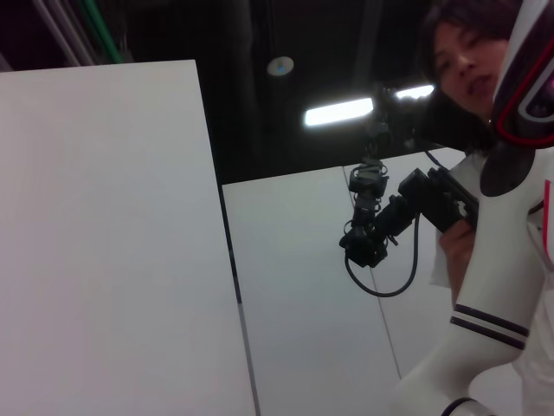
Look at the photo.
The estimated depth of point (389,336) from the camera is 1.167 metres.
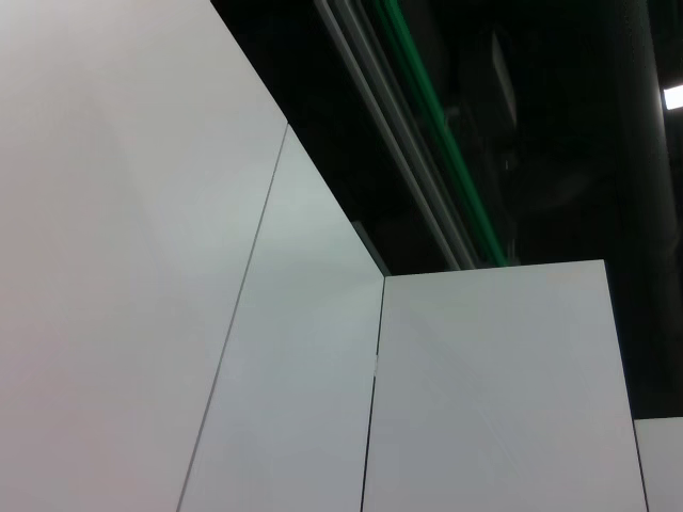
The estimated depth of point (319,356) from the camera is 0.893 metres.
